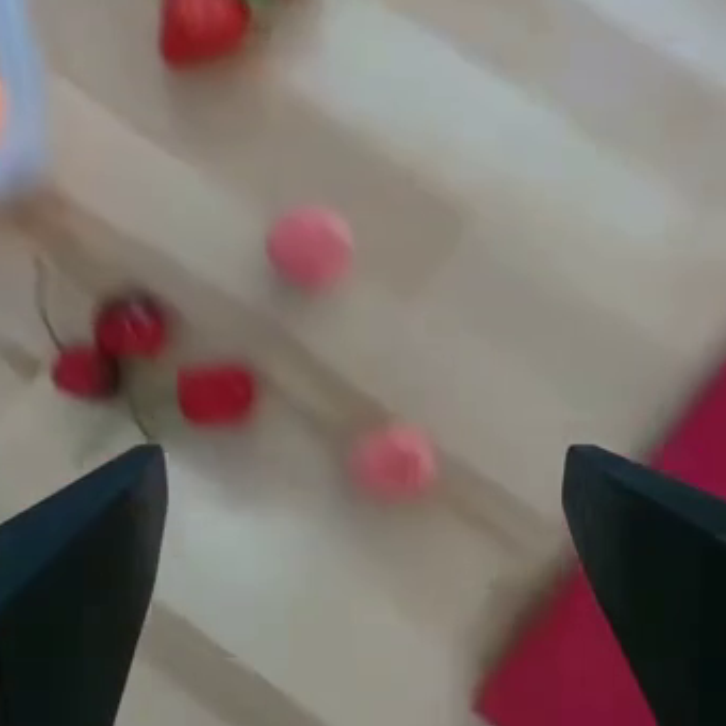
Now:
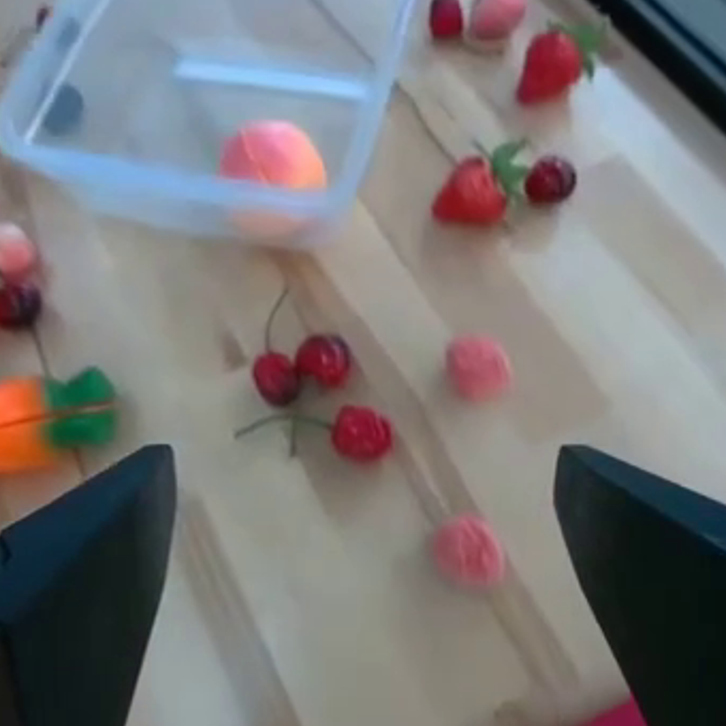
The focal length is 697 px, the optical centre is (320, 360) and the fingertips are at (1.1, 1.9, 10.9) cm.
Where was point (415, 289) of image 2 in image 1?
[186, 170]
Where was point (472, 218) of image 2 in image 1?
[215, 50]
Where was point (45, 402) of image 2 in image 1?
out of view
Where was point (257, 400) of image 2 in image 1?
[78, 406]
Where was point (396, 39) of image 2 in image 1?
out of view
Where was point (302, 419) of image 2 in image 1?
[142, 407]
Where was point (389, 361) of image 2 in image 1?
[204, 282]
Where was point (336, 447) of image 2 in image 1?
[195, 421]
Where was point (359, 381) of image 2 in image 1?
[181, 326]
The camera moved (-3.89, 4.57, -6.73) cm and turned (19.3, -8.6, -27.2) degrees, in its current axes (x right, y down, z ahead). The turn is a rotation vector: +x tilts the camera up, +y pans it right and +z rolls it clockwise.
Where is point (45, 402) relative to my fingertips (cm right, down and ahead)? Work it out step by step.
Same point in image 1: out of view, so can't triangulate
Depth by eye ≈ 28.7 cm
Right of the camera = (x - centre x) * depth / focal length = (45 - 320) * 28.7 / 697 = -11.3 cm
Down from the camera = (y - centre y) * depth / focal length = (402 - 360) * 28.7 / 697 = 1.7 cm
Offset = (right, down, depth) - fingertips = (-11.3, 1.7, 28.7) - (1.1, 1.9, 10.9) = (-12.4, -0.2, 17.8) cm
Between the fingers? no
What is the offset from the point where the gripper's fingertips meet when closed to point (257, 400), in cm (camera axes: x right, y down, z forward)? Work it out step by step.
Same point in image 1: (78, 406)
Lens distortion: small
Corrected for the turn = (78, 406) rotated by (-19.3, 8.6, 27.2) degrees = (128, 543)
Disparity in y = 543 - 400 = 143 px
Pixels from centre = 543 - 360 = 183 px
Depth = (focal length * move down - pixels from centre * move ahead) / disparity = (697 * 4.57 - 183 * (-6.73)) / 143 = (3185.29 - (-1231.59)) / 143 = 4416.88 / 143 = 30.9 cm
Right of the camera = (x - centre x) * depth / focal length = (257 - 320) * 30.9 / 697 = -2.8 cm
Down from the camera = (y - centre y) * depth / focal length = (400 - 360) * 30.9 / 697 = 1.8 cm
Offset = (right, down, depth) - fingertips = (-2.8, 1.8, 30.9) - (1.1, 1.9, 10.9) = (-3.9, -0.1, 20.0) cm
Between the fingers? no
